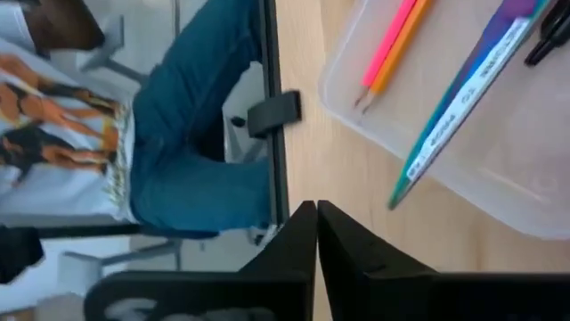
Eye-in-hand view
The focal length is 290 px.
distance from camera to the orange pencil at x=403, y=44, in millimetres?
Maybe 166 millimetres.

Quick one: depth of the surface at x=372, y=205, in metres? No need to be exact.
I'd estimate 0.18 metres.

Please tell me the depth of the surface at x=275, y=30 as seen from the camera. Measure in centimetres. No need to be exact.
Around 24 centimetres.

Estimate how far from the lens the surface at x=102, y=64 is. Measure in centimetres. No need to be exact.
Depth: 81 centimetres.

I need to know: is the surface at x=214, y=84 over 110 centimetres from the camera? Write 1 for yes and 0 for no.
0

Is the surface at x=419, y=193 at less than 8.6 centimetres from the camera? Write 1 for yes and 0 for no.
0

